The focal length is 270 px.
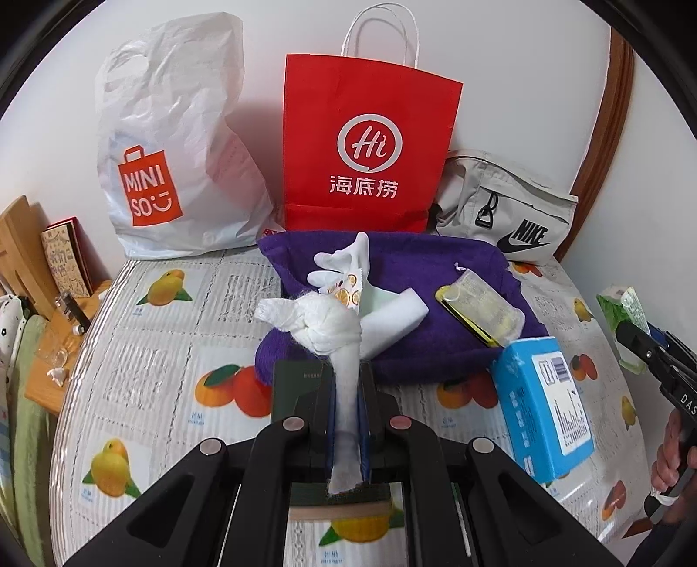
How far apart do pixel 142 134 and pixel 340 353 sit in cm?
29.9

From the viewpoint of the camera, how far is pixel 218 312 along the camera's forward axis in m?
0.293

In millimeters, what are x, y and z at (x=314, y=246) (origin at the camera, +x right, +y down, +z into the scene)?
(-39, -76, 353)

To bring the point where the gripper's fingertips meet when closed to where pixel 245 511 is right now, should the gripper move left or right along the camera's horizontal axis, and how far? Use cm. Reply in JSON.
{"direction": "left", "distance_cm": 2.0}

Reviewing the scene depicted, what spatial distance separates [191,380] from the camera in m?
0.232

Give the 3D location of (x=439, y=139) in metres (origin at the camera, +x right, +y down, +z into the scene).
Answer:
(0.131, -0.225, 0.302)

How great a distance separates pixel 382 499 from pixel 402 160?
0.376 metres

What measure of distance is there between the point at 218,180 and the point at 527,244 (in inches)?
20.21

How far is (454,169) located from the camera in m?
0.381

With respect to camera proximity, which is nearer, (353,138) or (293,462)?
(293,462)

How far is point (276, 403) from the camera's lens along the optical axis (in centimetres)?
17.7

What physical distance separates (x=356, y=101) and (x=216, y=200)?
0.687 feet

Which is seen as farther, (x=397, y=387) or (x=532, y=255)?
(x=532, y=255)

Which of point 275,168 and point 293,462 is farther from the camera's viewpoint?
point 275,168

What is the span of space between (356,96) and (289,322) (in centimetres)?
29.3

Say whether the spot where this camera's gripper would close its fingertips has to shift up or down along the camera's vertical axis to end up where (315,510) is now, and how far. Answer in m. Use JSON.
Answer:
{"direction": "down", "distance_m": 0.094}

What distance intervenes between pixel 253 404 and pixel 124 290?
0.870 feet

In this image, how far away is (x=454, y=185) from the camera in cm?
39.4

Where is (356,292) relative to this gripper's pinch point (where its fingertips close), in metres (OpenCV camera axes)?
(0.012, -0.045, 0.134)

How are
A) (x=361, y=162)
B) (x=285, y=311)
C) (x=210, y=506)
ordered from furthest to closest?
(x=361, y=162) → (x=285, y=311) → (x=210, y=506)

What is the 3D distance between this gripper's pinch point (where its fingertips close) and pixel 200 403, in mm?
176

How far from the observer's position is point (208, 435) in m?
0.201

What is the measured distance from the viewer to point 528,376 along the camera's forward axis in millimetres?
215

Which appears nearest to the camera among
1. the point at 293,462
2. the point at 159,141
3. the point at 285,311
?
the point at 293,462

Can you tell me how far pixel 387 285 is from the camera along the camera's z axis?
1.156 ft

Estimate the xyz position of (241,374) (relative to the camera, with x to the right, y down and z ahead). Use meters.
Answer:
(-0.102, 0.071, 0.247)

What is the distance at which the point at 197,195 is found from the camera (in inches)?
10.02
